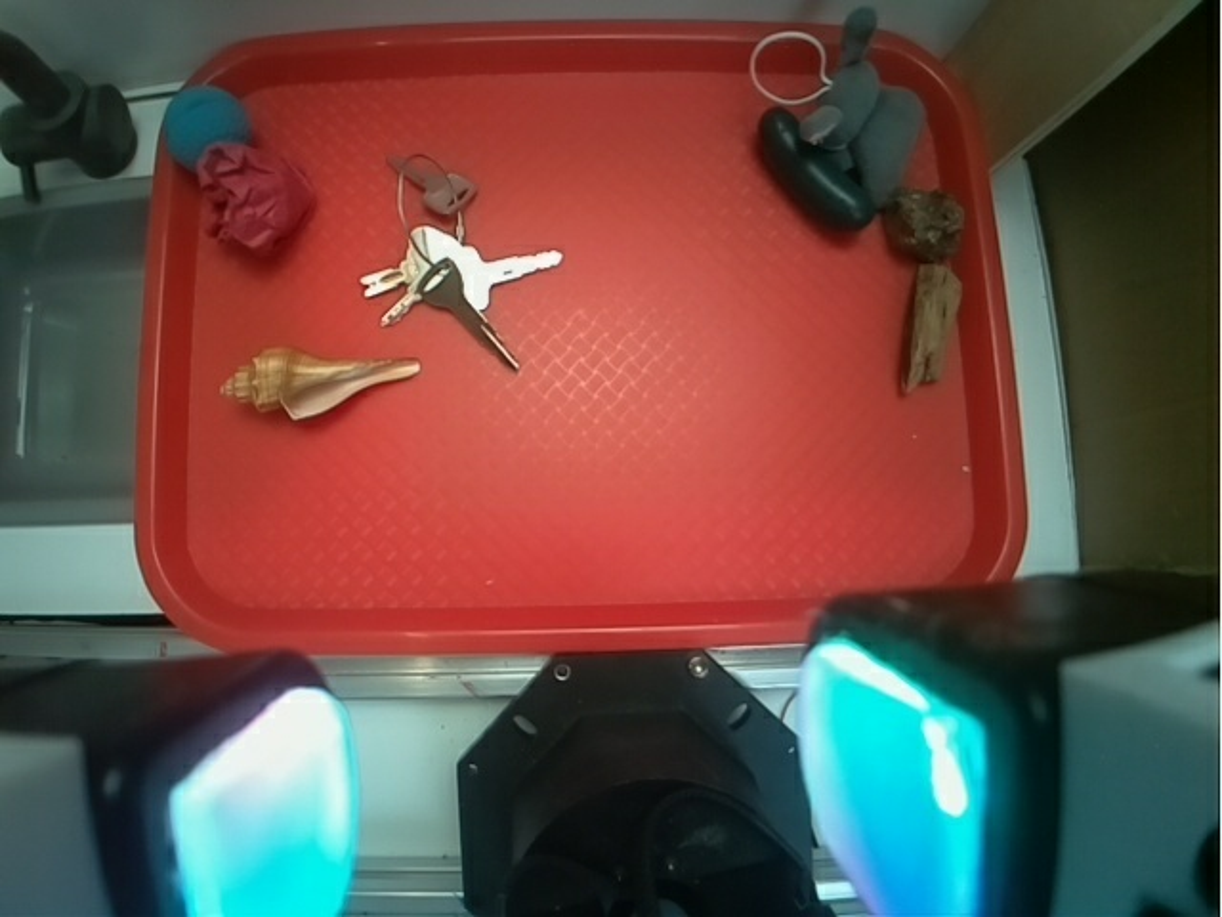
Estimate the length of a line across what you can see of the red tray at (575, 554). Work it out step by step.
True span ≈ 40.6 cm
Opposite edges: (144, 341), (1009, 334)
Span in pixels = √((1009 − 144)² + (341 − 334)²) = 865 px
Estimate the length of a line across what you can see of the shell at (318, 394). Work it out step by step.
True span ≈ 2.5 cm
Opposite edges: (317, 415), (322, 358)
Span in pixels = √((322 − 317)² + (415 − 358)²) = 57 px
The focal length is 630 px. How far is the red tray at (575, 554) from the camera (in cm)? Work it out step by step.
Distance = focal length × true span ÷ span in pixels = 630 × 40.6 ÷ 865 = 29.6 cm
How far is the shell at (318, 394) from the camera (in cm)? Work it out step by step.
Distance = focal length × true span ÷ span in pixels = 630 × 2.5 ÷ 57 = 27.6 cm
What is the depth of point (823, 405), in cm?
29.5
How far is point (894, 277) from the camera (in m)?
0.30
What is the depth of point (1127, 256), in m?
0.27
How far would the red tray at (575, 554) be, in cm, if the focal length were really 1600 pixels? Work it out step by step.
Distance = focal length × true span ÷ span in pixels = 1600 × 40.6 ÷ 865 = 75.1 cm
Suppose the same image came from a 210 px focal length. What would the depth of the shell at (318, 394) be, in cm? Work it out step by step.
Distance = focal length × true span ÷ span in pixels = 210 × 2.5 ÷ 57 = 9.2 cm
